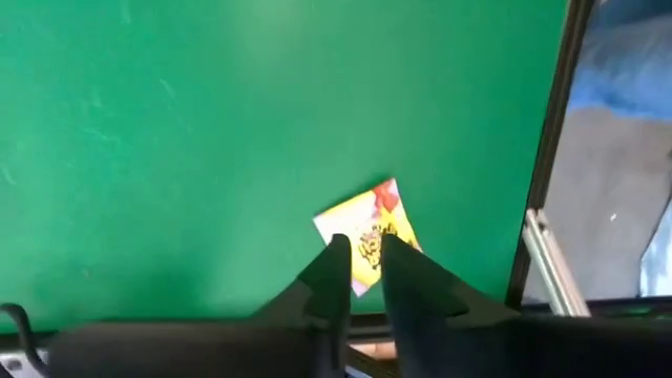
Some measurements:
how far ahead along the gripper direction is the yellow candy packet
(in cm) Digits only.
16.9
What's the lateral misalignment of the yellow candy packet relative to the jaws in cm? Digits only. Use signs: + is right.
1.6
